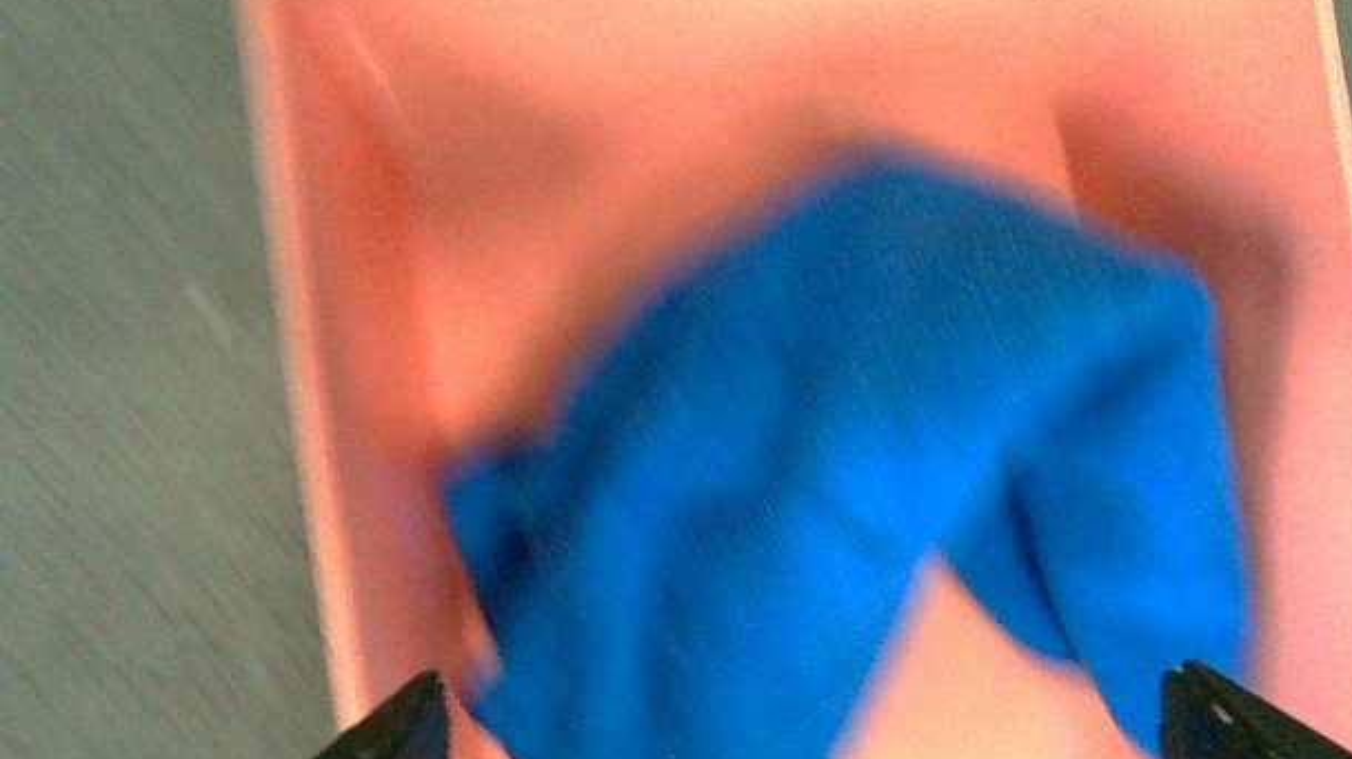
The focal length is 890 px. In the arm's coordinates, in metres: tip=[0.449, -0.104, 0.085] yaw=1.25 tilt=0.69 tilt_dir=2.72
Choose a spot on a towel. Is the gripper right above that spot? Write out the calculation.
Towel: at (844, 573)
Where the gripper would land: (697, 660)
Gap right in the image: about 0.034 m
Gap up in the image: about 0.021 m
Image right, in the arm's axes = (cos(yaw), sin(yaw)) = (cos(1.25), sin(1.25)) = (0.315, 0.949)
Image up, in the arm's axes = (-sin(yaw), cos(yaw)) = (-0.949, 0.315)
Move = gap right * image right + gap up * image up = 0.034 * (0.315, 0.949) + 0.021 * (-0.949, 0.315) = (-0.009, 0.039) m
Goal = tip + move = (0.449, -0.104) + (-0.009, 0.039) = (0.440, -0.065) m
Length of the move = sqrt((-0.009)^2 + 0.039^2) = 0.040 m
Lined up (within 0.02 m)? 0.040 >= 0.02, so no
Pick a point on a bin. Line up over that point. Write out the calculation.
Bin: at (336, 460)
Where the gripper would land: (697, 660)
Gap right in the image: about -0.081 m
Gap up in the image: about 0.042 m
Image right, in the arm's axes = (cos(yaw), sin(yaw)) = (cos(1.25), sin(1.25)) = (0.315, 0.949)
Image up, in the arm's axes = (-sin(yaw), cos(yaw)) = (-0.949, 0.315)
Move = gap right * image right + gap up * image up = -0.081 * (0.315, 0.949) + 0.042 * (-0.949, 0.315) = (-0.065, -0.064) m
Goal = tip + move = (0.449, -0.104) + (-0.065, -0.064) = (0.384, -0.168) m
Length of the move = sqrt((-0.065)^2 + (-0.064)^2) = 0.091 m
Lined up to begin with (within 0.02 m)? 0.091 >= 0.02, so no
